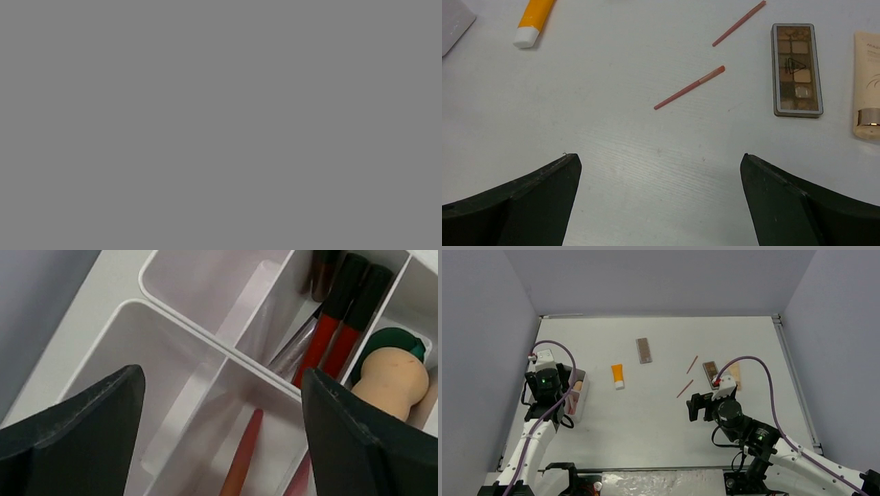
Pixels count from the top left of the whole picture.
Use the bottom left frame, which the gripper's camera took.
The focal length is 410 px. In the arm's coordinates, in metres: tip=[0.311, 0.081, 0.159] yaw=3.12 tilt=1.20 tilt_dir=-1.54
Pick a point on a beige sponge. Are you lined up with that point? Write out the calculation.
Beige sponge: at (392, 382)
Spot straight below the gripper: (252, 415)
Error right in the image ~ 0.080 m
Error up in the image ~ 0.011 m
Image right, in the arm's axes = (cos(yaw), sin(yaw)) = (cos(3.12), sin(3.12)) = (-1.000, 0.022)
Image up, in the arm's axes = (-sin(yaw), cos(yaw)) = (-0.022, -1.000)
Move = error right * image right + error up * image up = 0.080 * (-1.000, 0.022) + 0.011 * (-0.022, -1.000) = (-0.080, -0.009) m
New position = tip + move = (0.311, 0.081) + (-0.080, -0.009) = (0.231, 0.072) m
Distance to move = sqrt((-0.080)**2 + (-0.009)**2) = 0.081 m
Lined up (within 0.02 m)? 0.081 >= 0.02, so no
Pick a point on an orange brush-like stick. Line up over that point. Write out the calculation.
Orange brush-like stick: at (229, 495)
Spot straight below the gripper: (252, 415)
Error right in the image ~ -0.012 m
Error up in the image ~ -0.049 m
Image right, in the arm's axes = (cos(yaw), sin(yaw)) = (cos(3.12), sin(3.12)) = (-1.000, 0.022)
Image up, in the arm's axes = (-sin(yaw), cos(yaw)) = (-0.022, -1.000)
Move = error right * image right + error up * image up = -0.012 * (-1.000, 0.022) + (-0.049) * (-0.022, -1.000) = (0.013, 0.049) m
New position = tip + move = (0.311, 0.081) + (0.013, 0.049) = (0.324, 0.130) m
Distance to move = sqrt(0.013**2 + 0.049**2) = 0.051 m
Lined up before moving (within 0.02 m)? 0.051 >= 0.02, so no
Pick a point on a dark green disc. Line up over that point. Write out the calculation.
Dark green disc: at (409, 345)
Spot straight below the gripper: (252, 415)
Error right in the image ~ 0.099 m
Error up in the image ~ 0.038 m
Image right, in the arm's axes = (cos(yaw), sin(yaw)) = (cos(3.12), sin(3.12)) = (-1.000, 0.022)
Image up, in the arm's axes = (-sin(yaw), cos(yaw)) = (-0.022, -1.000)
Move = error right * image right + error up * image up = 0.099 * (-1.000, 0.022) + 0.038 * (-0.022, -1.000) = (-0.100, -0.036) m
New position = tip + move = (0.311, 0.081) + (-0.100, -0.036) = (0.211, 0.045) m
Distance to move = sqrt((-0.100)**2 + (-0.036)**2) = 0.106 m
Lined up before moving (within 0.02 m)? 0.106 >= 0.02, so no
